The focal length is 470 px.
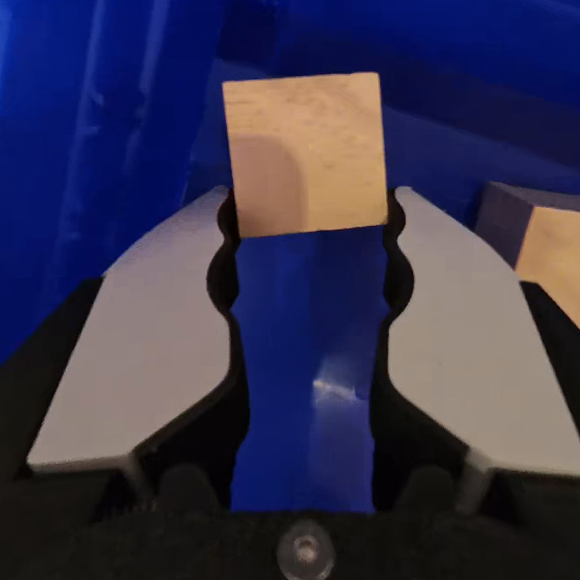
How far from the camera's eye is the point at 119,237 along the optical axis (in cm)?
12.9

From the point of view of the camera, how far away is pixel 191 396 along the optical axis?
0.073 metres

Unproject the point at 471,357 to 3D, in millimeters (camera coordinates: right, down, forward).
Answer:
(30, 10, 77)

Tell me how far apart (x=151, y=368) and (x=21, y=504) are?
0.023 meters

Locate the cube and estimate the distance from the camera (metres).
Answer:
[304, 152], 0.111 metres

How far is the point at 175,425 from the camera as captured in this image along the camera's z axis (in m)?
0.070

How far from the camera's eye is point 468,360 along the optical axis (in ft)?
0.252

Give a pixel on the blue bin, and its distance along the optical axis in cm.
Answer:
(117, 92), 9.9 cm

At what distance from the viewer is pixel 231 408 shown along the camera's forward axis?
0.075m

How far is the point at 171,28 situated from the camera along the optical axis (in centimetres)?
11.0

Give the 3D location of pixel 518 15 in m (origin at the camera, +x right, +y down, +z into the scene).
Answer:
(0.049, -0.059, 0.090)

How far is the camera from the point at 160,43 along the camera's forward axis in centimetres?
10.8

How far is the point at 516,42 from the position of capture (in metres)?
0.107
